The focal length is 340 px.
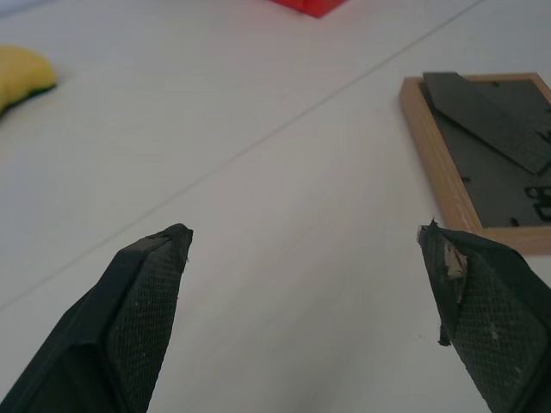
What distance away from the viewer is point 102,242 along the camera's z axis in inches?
8.83

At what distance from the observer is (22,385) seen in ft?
0.177

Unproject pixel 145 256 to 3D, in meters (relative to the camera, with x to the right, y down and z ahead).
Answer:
(-0.028, 0.011, 0.073)

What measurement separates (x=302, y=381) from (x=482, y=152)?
19.8cm

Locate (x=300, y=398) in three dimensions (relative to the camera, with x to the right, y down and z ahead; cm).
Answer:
(1.1, 8.3, 14.5)

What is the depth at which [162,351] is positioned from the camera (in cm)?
8.0

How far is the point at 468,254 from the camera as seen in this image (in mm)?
75

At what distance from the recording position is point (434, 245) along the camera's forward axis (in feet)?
0.300

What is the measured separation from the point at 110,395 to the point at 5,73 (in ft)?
1.157

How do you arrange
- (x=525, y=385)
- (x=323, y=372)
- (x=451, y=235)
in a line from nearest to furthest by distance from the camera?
(x=525, y=385), (x=451, y=235), (x=323, y=372)

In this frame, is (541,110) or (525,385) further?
(541,110)

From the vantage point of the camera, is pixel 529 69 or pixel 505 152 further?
pixel 529 69

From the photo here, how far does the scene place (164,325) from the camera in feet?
0.271

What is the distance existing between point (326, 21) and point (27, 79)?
0.315 metres

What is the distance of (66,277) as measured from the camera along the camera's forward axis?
211mm

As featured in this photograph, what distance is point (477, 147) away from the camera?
0.241 m

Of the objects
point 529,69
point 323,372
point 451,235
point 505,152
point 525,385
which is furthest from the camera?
point 529,69

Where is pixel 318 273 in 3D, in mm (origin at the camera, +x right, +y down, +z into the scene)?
(26, 39, 202)

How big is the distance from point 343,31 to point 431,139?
20.0 cm

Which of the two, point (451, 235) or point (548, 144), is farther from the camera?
point (548, 144)

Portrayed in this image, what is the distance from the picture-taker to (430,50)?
352mm

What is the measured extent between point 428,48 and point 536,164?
0.189 metres

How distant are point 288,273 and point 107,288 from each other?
14.6cm
